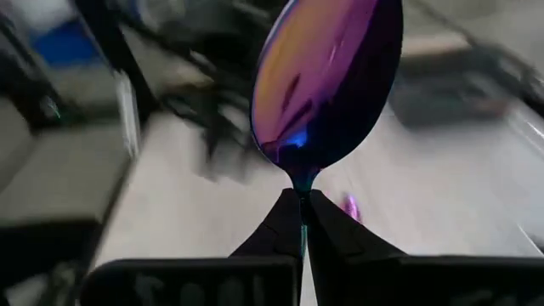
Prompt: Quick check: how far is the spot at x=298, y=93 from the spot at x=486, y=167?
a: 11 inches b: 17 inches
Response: b

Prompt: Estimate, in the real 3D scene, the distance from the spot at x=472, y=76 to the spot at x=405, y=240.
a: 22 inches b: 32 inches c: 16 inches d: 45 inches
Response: c

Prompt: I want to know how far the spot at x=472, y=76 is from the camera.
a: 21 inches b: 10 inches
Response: a

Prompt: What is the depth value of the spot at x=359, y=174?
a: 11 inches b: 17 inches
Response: b

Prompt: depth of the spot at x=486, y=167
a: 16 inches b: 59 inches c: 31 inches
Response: a

